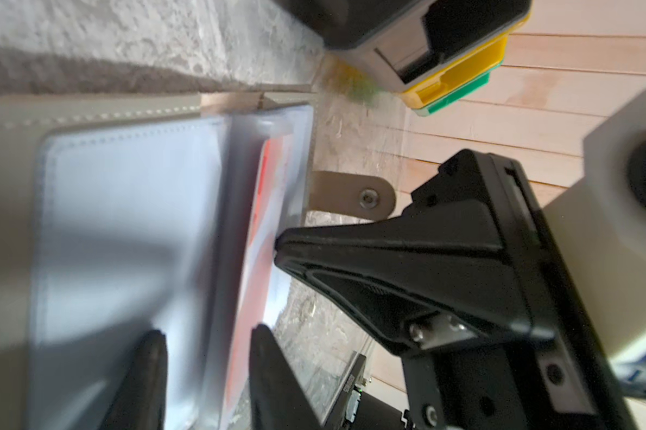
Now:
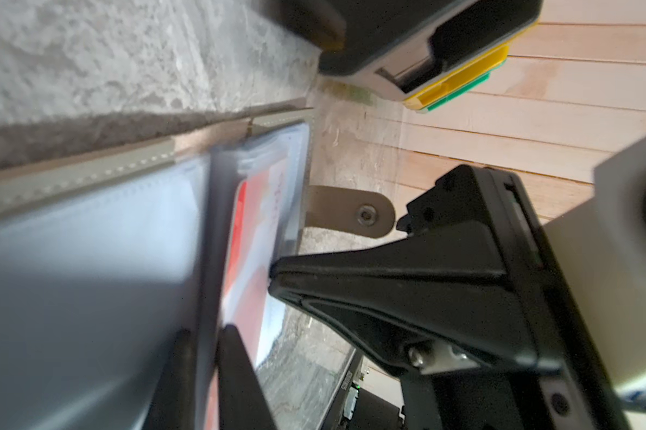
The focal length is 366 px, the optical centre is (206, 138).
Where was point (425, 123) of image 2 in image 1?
[426, 132]
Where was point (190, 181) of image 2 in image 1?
[216, 134]
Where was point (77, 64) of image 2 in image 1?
[120, 19]
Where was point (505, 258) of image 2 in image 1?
[503, 235]
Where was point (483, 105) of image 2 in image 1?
[484, 113]
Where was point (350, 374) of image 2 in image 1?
[352, 378]
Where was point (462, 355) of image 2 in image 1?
[460, 326]
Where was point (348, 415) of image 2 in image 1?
[350, 418]
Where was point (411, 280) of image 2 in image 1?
[409, 249]
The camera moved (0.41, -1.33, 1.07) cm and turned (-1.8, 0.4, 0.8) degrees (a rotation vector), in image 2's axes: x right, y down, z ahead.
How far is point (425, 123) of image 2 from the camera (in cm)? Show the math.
In image 1: (426, 132)
Lens distortion: small
With the camera's turn undone = (426, 132) rotated by (1.8, -0.4, -0.8) degrees = (423, 117)
Parallax in y = 117 - 123 = -6 px, too small to triangulate
Depth by eye ≈ 71.8 cm
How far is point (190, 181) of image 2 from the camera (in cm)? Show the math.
In image 1: (216, 134)
Lens distortion: small
With the camera's turn undone = (216, 134) rotated by (1.8, -0.4, -0.8) degrees = (213, 122)
Parallax in y = 122 - 181 = -59 px
Pixels from centre = 122 - 138 = -16 px
Depth = (focal length × move down - pixels from centre × move ahead) / parallax = (366 × (-1.33) - (-16) × 1.07) / (-59) = (-486.78 - (-17.12)) / (-59) = -469.66 / (-59) = 8.0 cm
